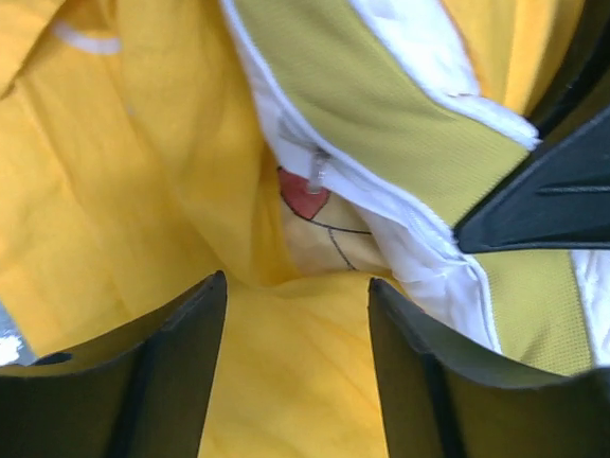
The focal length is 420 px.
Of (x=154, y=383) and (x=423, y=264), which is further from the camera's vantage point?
(x=423, y=264)

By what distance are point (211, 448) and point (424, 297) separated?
13.7cm

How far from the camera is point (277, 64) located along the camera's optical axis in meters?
0.131

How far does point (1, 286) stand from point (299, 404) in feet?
0.522

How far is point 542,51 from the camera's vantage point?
0.520 feet

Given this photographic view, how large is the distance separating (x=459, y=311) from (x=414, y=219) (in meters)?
0.051

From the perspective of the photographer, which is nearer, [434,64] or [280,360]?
[434,64]

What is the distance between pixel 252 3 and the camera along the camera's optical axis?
4.86 inches

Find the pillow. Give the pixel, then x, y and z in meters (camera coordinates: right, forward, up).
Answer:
(399, 118), at (0.030, 0.131, 0.035)

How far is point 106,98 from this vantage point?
17.7 centimetres

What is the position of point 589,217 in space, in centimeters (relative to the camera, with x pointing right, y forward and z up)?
(11.2, 15.9, 0.4)

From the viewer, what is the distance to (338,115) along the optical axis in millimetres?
136

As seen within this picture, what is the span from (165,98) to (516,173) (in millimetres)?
141

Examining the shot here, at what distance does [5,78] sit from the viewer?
15.9 centimetres

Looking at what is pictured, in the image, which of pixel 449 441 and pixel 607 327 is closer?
pixel 449 441

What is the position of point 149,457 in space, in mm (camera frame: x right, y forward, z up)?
(-31, 82, -46)

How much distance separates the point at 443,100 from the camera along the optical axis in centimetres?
12.4

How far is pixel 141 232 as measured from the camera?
18.8 cm
